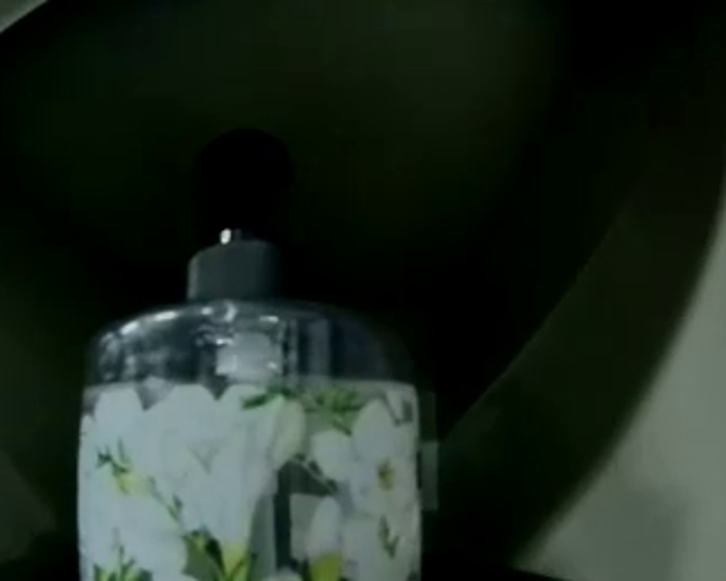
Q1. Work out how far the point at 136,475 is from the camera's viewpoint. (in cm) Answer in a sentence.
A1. The point at 136,475 has a depth from the camera of 3.9 cm.

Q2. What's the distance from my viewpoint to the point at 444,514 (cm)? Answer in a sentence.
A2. Looking through the camera, the point at 444,514 is about 32.2 cm away.

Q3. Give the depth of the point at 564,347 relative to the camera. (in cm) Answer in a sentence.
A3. The camera sees the point at 564,347 at a depth of 17.3 cm.

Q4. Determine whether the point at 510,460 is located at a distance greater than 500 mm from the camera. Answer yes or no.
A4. no

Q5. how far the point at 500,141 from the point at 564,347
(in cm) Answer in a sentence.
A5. The distance separating the point at 500,141 and the point at 564,347 is roughly 10.9 cm.

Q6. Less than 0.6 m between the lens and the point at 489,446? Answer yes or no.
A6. yes

